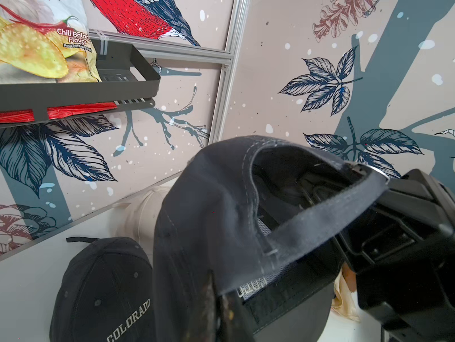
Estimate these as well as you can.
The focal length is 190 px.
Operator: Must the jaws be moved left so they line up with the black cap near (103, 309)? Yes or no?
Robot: Yes
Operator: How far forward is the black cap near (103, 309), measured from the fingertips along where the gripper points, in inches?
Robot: 4.2
